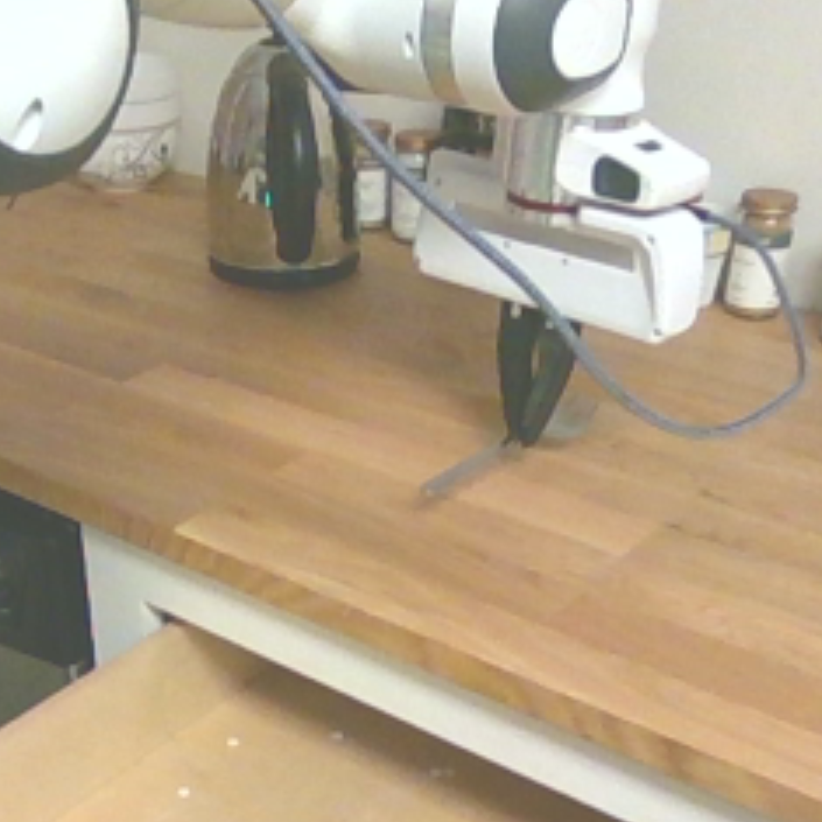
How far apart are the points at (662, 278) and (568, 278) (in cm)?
6.8
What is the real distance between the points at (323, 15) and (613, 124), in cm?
17.9
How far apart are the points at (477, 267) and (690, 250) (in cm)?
14.5
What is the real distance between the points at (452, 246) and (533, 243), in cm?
6.4
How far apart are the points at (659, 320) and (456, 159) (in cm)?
18.4
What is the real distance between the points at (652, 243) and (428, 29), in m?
0.179
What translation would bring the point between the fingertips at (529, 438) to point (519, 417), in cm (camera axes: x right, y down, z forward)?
-1.0, -1.2, -1.4
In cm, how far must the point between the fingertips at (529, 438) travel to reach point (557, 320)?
9.3
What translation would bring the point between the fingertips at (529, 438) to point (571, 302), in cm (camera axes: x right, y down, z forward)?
1.0, -7.5, -8.3
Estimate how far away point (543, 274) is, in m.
0.852
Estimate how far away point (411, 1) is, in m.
0.715
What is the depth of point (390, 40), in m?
0.732
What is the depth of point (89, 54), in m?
0.408
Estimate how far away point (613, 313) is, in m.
0.824
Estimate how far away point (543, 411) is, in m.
0.902
